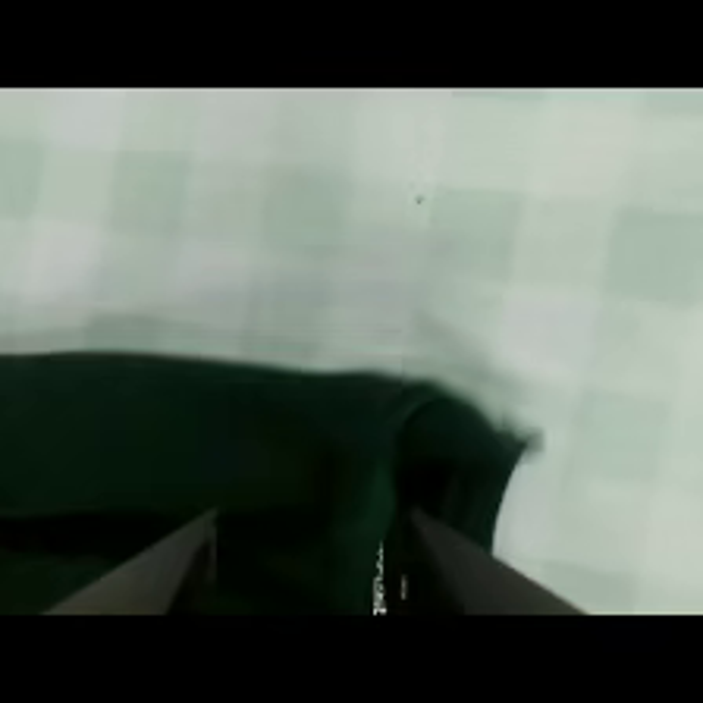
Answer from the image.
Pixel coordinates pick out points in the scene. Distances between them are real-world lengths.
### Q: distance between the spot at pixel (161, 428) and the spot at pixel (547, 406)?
Approximately 17.2 centimeters.

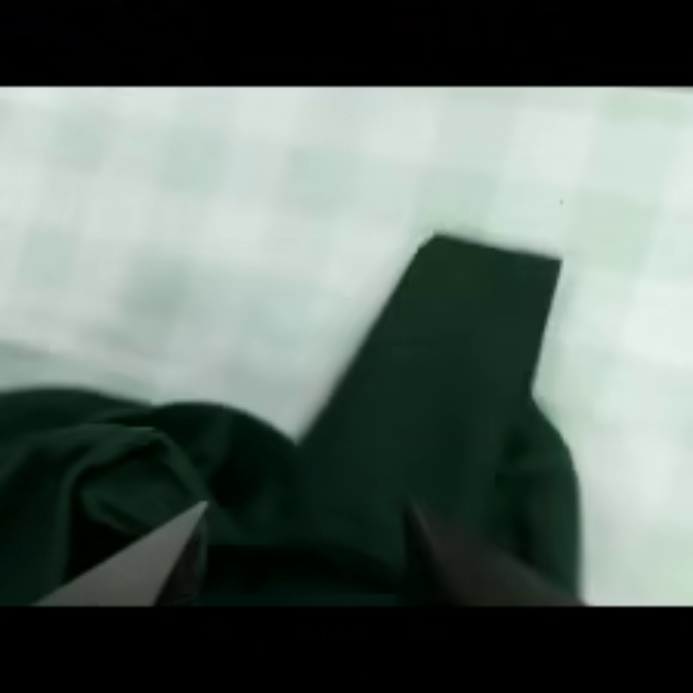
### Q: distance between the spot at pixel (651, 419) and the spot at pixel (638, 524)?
Approximately 4.9 centimeters.

